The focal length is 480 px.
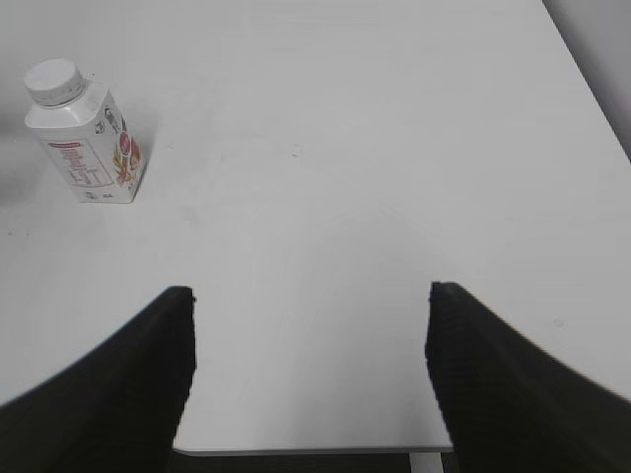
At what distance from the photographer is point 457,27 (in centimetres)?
60.1

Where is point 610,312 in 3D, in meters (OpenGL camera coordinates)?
(0.221, -0.071, -0.368)

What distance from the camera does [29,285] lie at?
15.77 inches

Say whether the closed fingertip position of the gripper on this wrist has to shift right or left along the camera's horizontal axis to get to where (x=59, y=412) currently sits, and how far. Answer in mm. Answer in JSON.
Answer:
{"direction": "left", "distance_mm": 35}

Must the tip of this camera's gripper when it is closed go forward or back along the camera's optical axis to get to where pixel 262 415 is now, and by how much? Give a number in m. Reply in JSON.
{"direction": "forward", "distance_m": 0.211}

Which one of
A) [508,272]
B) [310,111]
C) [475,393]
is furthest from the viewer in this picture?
[310,111]

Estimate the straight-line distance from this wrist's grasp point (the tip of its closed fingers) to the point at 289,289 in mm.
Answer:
272

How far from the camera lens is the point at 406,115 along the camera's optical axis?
0.508 m

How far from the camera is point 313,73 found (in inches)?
21.98

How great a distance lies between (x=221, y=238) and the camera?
1.384 feet

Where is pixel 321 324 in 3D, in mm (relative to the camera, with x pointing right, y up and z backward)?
(3, -81, -370)

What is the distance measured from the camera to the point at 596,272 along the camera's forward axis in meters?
0.389

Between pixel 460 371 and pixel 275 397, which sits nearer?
pixel 460 371

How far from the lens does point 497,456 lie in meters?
0.083

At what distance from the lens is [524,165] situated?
1.510ft

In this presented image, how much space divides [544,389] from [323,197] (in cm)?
37.5

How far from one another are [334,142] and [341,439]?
279 millimetres

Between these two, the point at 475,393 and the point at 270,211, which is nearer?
the point at 475,393

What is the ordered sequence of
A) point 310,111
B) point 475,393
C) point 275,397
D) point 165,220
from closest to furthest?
point 475,393
point 275,397
point 165,220
point 310,111

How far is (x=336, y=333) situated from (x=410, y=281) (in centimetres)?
7.5

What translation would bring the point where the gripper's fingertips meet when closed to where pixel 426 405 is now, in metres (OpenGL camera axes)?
(0.075, -0.102, -0.211)

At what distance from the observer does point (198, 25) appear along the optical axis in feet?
2.057

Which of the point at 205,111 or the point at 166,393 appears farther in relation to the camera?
the point at 205,111

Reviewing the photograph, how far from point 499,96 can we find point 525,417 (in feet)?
1.652

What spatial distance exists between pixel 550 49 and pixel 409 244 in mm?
330

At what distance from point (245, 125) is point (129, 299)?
0.215 m

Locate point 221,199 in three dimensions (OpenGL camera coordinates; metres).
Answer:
(-0.090, 0.018, -0.449)
